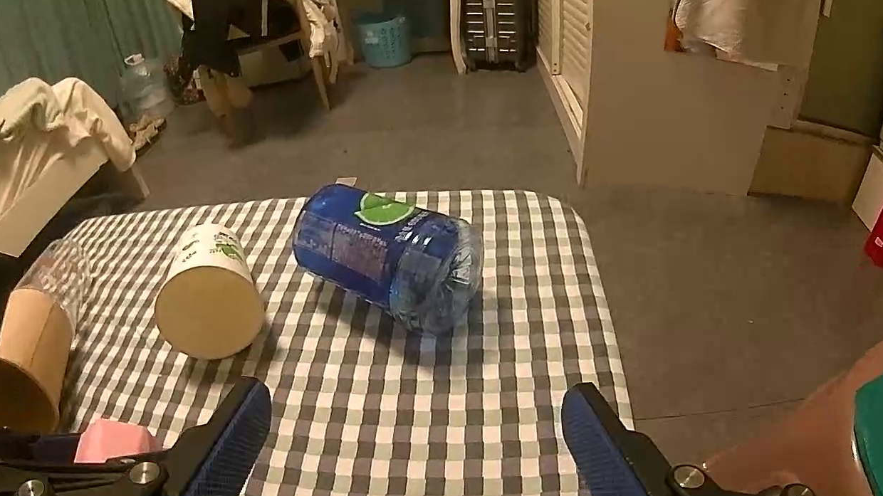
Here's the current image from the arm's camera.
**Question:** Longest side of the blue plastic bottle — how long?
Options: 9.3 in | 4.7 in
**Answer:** 4.7 in

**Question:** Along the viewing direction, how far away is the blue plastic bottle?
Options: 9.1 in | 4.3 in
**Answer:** 9.1 in

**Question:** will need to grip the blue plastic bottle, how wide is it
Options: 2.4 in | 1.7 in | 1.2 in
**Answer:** 2.4 in

